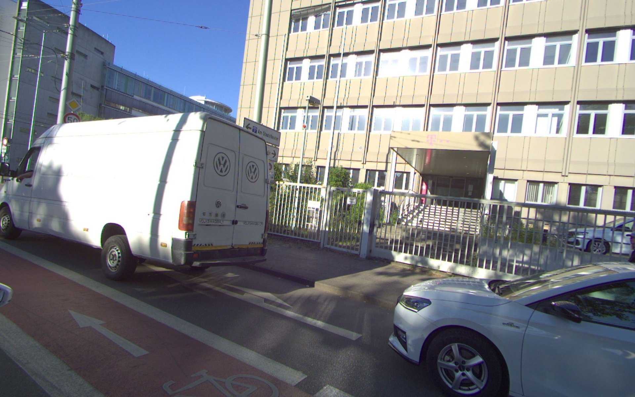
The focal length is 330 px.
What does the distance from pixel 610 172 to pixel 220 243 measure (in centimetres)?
2554

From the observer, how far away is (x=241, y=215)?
5.32m

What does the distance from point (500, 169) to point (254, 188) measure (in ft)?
75.0

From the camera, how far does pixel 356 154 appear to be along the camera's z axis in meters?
28.2

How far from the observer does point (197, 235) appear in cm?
455

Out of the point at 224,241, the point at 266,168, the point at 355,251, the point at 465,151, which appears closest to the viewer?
the point at 224,241

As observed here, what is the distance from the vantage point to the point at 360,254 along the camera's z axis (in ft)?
31.7

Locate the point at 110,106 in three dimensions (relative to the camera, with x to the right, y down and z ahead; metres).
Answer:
(-38.49, -18.00, 60.32)

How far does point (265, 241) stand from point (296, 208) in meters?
5.22

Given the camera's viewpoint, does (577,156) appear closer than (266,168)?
No

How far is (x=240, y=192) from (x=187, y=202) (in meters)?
1.02

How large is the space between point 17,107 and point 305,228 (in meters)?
57.7

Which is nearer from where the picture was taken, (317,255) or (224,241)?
(224,241)

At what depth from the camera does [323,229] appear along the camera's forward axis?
415 inches

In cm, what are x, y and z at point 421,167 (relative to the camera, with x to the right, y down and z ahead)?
(712, -263, 2268)

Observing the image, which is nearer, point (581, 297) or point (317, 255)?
point (581, 297)

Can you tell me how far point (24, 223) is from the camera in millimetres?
6515

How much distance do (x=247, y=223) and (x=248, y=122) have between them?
5.46m

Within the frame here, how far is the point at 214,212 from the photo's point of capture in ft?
15.7

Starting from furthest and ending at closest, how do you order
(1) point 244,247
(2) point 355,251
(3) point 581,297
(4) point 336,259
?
1. (2) point 355,251
2. (4) point 336,259
3. (1) point 244,247
4. (3) point 581,297

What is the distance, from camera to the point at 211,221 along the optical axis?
4.75m

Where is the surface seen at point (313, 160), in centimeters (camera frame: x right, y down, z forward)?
(-50, -413, 2989)

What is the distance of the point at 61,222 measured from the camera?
19.2 feet
